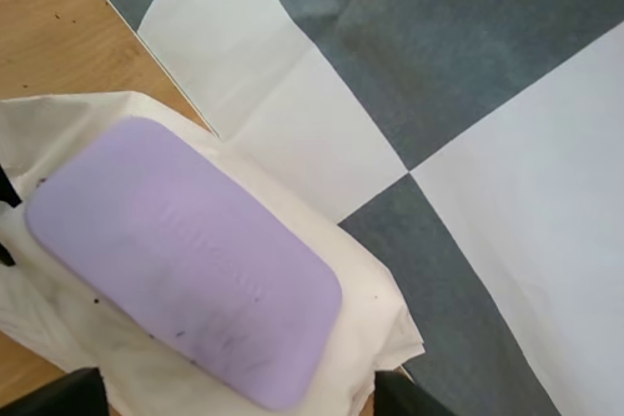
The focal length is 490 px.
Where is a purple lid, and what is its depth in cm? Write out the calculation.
Location: (137, 215)
Edge pixels: (72, 160), (318, 361)
Size in pixels = sqrt((318 - 72)^2 + (361 - 160)^2) = 318 px
Actual size: about 11.3 cm
Depth = focal length * actual size / size in pixels = 490 * 11.3 / 318 = 17.4 cm
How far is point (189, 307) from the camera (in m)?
0.163
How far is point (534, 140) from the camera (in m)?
0.184
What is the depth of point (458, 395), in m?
0.288
